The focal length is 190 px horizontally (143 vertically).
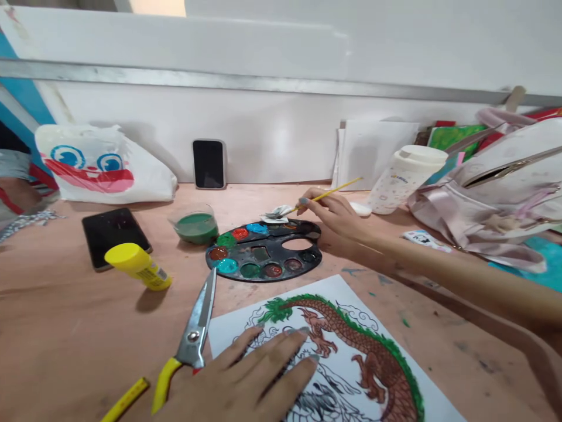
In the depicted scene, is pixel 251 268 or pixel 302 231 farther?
pixel 302 231

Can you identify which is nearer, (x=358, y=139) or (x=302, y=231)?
(x=302, y=231)

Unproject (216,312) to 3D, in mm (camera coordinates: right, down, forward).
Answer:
(-82, 171, 233)

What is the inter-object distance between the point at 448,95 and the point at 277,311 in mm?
715

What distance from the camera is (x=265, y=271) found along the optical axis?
28.5 centimetres

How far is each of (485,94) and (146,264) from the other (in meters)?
0.858

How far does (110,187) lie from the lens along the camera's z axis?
33.7 centimetres

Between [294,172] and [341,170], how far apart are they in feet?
0.403

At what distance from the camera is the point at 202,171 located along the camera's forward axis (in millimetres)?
445

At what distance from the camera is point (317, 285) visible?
27.8cm

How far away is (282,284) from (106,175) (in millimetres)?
401

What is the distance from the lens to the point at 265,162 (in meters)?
0.487

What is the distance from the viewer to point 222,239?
0.327 m

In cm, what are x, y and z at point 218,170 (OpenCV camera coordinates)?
(-15.7, -13.5, 45.1)

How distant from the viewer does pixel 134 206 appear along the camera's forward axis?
1.302 ft

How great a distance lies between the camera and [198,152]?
429 mm

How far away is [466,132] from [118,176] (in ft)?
2.799

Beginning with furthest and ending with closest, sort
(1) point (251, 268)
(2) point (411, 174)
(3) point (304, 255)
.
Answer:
(2) point (411, 174) → (3) point (304, 255) → (1) point (251, 268)

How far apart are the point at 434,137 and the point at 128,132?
74.6 cm

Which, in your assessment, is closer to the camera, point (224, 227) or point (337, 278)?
point (337, 278)

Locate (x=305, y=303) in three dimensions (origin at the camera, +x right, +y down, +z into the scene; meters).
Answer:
(0.032, 0.166, 0.254)

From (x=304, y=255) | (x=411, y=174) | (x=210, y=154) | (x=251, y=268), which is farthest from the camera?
(x=210, y=154)

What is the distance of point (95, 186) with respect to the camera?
328 mm
